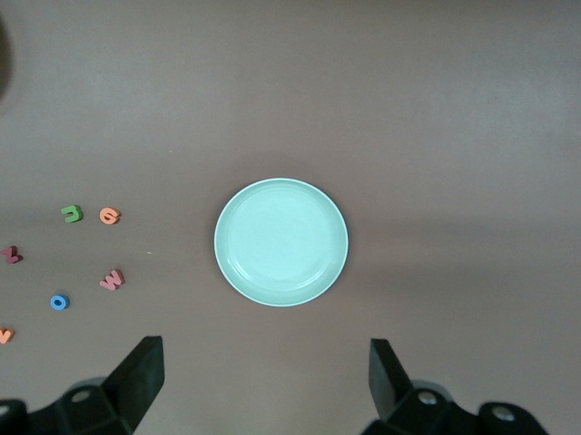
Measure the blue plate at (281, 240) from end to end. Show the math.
Real size ≈ 19.9 cm
Edges: (214, 242), (348, 242)
Apparent size = 348 - 214 = 134 px
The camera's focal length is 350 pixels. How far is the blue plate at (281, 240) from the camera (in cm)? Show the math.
Depth = focal length * real size / apparent size = 350 * 19.9 / 134 = 52.0 cm
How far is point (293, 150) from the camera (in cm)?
51.7
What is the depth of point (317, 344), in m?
0.582
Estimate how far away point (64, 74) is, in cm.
49.7
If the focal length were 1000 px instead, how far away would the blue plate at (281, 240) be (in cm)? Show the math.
Depth = focal length * real size / apparent size = 1000 * 19.9 / 134 = 148.5 cm
